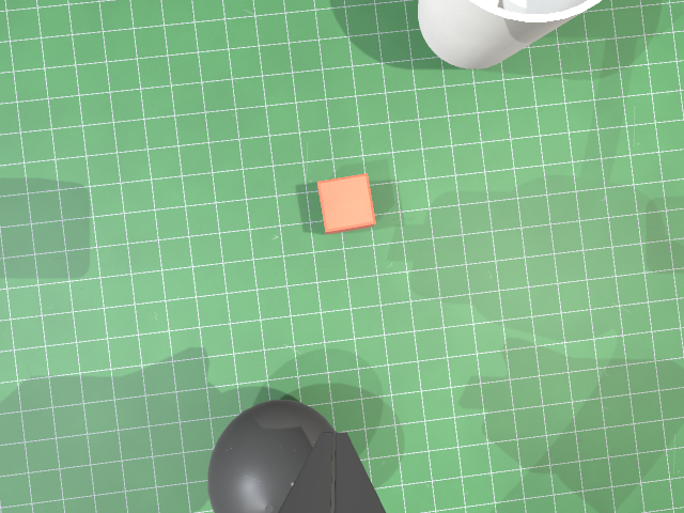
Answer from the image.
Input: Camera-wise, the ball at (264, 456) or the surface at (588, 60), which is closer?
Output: the ball at (264, 456)
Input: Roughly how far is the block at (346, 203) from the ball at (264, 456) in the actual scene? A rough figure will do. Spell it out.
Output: twelve centimetres
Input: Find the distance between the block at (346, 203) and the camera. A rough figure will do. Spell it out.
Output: twenty-three centimetres
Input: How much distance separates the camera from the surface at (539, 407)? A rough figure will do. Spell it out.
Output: twenty-six centimetres
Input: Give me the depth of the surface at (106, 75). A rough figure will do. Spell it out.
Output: twenty-five centimetres
